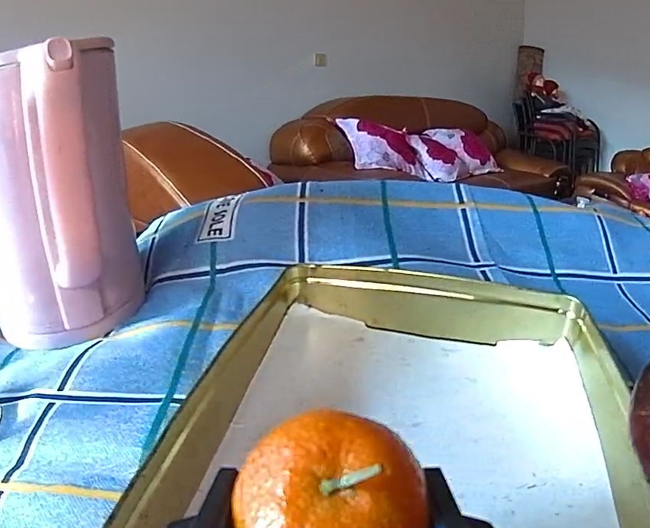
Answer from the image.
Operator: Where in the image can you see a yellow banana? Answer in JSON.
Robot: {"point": null}
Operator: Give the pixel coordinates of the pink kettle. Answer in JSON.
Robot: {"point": [54, 193]}
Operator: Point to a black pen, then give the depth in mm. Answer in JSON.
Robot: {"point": null, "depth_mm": null}
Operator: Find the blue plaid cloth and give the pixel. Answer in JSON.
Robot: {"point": [419, 239]}
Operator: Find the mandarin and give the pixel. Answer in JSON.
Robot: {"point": [332, 509]}
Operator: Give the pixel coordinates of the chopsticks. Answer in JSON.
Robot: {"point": null}
